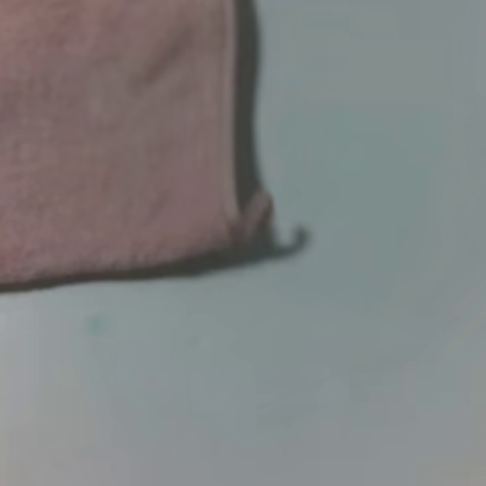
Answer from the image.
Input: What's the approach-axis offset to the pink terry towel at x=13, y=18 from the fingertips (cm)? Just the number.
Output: 34.3
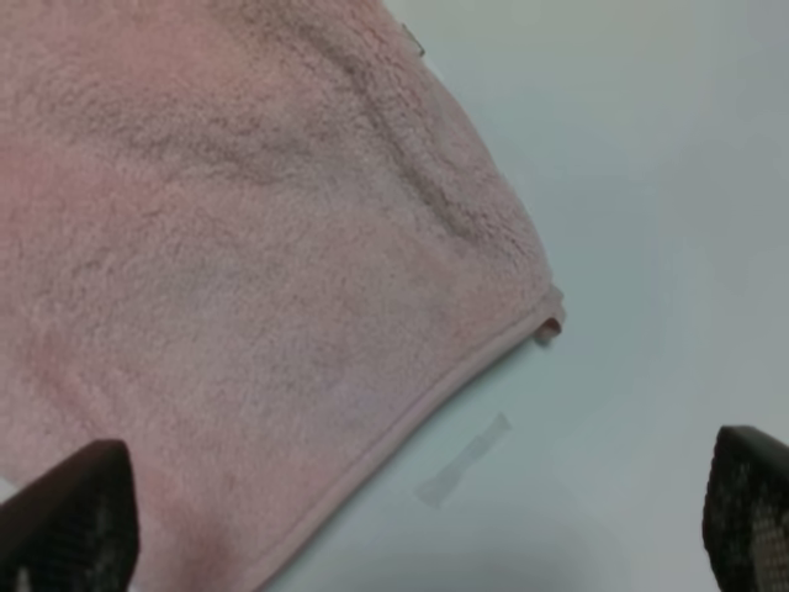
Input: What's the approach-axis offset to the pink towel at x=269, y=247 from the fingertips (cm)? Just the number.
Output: 10.0
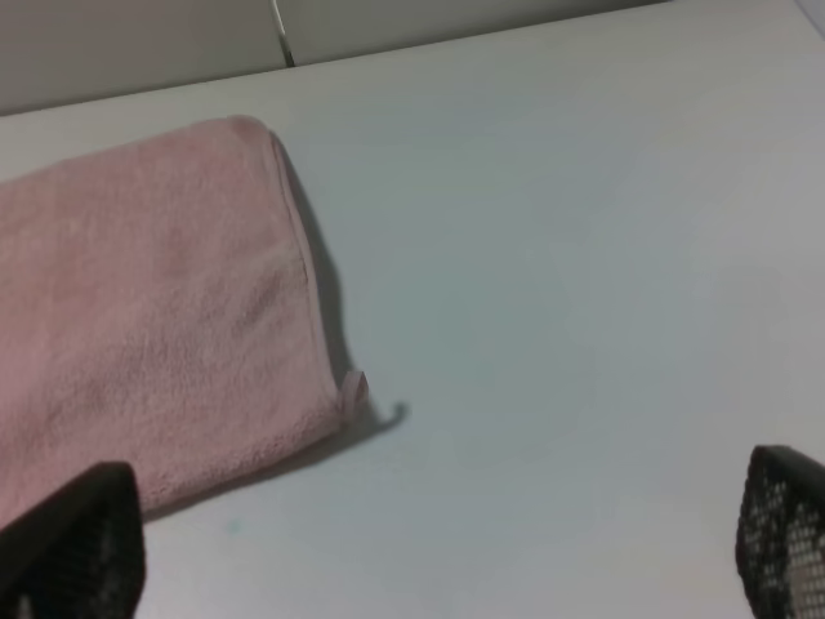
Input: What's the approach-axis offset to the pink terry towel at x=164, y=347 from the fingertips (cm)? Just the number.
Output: 31.9
